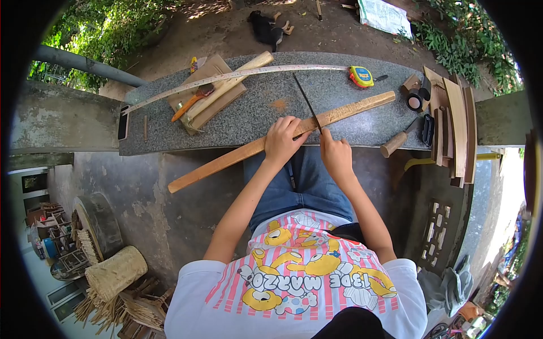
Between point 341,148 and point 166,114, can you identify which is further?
point 166,114

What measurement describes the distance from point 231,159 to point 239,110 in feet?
0.481

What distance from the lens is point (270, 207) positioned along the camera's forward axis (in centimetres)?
51.6

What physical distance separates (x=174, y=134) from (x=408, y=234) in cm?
155.9

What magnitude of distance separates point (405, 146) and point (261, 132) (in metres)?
0.445

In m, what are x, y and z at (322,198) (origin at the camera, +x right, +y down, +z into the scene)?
(0.144, 0.079, 0.499)

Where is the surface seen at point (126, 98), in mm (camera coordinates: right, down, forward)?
(-687, -342, 525)

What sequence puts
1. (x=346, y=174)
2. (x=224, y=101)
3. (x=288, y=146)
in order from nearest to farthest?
(x=346, y=174)
(x=288, y=146)
(x=224, y=101)

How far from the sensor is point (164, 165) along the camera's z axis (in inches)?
45.46

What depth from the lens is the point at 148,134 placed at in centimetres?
51.1

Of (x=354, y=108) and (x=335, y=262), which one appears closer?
(x=335, y=262)

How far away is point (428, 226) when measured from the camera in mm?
803

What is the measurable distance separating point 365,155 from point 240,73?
907 mm

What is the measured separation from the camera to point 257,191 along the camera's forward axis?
0.409 meters

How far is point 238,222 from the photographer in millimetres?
390

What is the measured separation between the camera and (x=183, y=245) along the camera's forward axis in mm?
1210

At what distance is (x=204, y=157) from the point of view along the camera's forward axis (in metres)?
1.078

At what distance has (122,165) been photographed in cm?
123.2

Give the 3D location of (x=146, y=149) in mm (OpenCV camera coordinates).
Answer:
(-479, -85, 516)

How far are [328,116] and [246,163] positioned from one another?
30.9 cm

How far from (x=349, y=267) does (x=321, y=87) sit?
17.73 inches

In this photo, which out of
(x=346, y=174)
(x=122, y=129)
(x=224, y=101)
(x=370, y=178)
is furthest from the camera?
(x=370, y=178)
